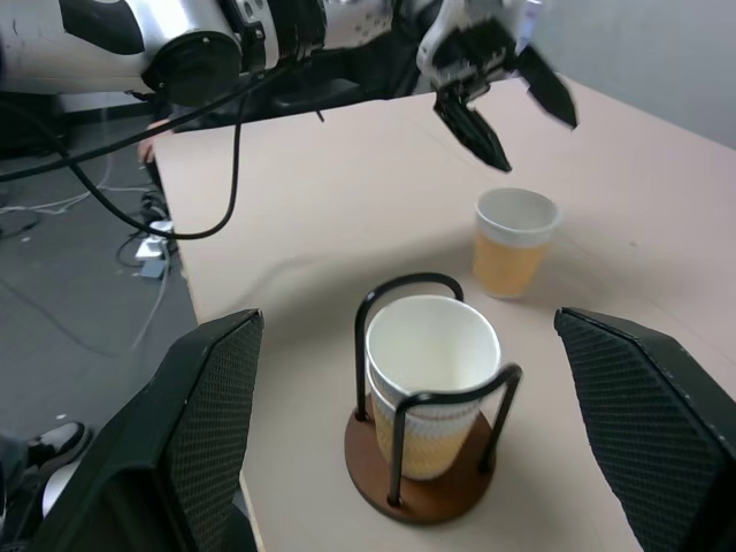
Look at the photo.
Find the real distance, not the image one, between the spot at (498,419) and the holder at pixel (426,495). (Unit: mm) around 69mm
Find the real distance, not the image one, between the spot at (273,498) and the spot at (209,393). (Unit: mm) around 248mm
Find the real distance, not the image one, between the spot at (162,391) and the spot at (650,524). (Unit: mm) around 78mm
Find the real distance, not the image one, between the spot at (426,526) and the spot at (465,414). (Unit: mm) around 93mm
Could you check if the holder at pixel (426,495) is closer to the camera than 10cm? no
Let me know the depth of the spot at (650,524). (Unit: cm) around 7.1cm
